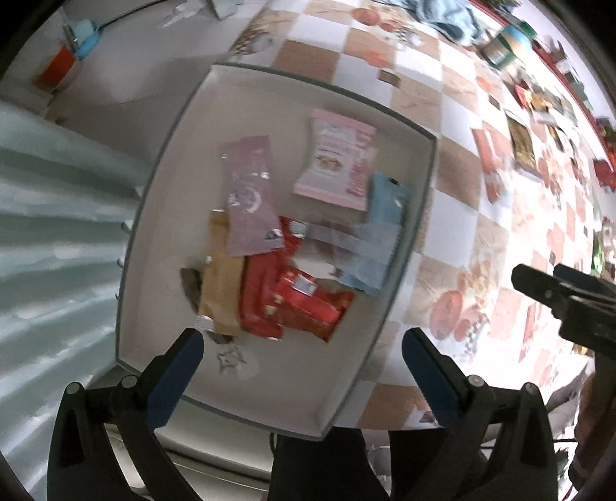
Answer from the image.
The real-world width of the mauve packet located at (250, 200) is close to 1.5 inches.
The scene depth at the pale blue packet located at (380, 231) is 6.7 inches.
distance from the white tray located at (169, 185) to the mauve packet located at (250, 200) is roughly 3.2 inches
The estimated distance from the tan packet located at (221, 292) to the round table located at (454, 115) is 12.2 inches.
The pale blue packet located at (380, 231) lies at a distance from the pink packet located at (335, 158) of about 2.6 inches.
The scene depth at the pink packet located at (335, 158) is 6.8 inches.
